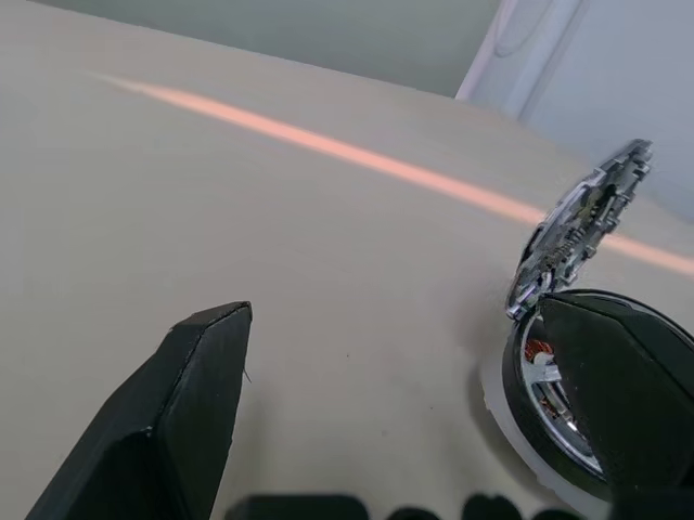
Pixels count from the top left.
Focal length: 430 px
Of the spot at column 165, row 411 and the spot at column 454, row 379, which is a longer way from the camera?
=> spot at column 454, row 379
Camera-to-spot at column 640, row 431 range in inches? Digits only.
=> 2.7
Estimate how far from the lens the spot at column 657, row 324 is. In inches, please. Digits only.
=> 2.9
